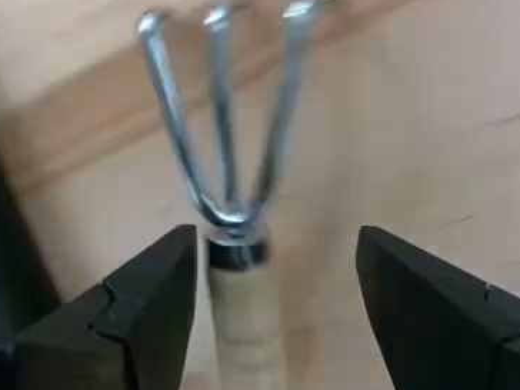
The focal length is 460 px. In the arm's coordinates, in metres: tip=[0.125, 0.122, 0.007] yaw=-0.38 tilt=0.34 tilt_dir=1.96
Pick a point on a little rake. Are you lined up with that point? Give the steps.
Little rake: at (230, 189)
Where the gripper would land: (295, 217)
Error right in the picture ≈ -0.019 m
Error up in the picture ≈ 0.009 m
Picture right, in the arm's axes = (cos(yaw), sin(yaw)) = (cos(-0.38), sin(-0.38)) = (0.929, -0.371)
Picture up, in the arm's axes = (-sin(yaw), cos(yaw)) = (0.371, 0.929)
Move = error right * picture right + error up * picture up = -0.019 * (0.929, -0.371) + 0.009 * (0.371, 0.929) = (-0.014, 0.015) m
Goal = tip + move = (0.125, 0.122) + (-0.014, 0.015) = (0.111, 0.137) m
Distance to move = sqrt((-0.014)^2 + 0.015^2) = 0.021 m
Lined up (within 0.02 m)? 0.021 >= 0.02, so no
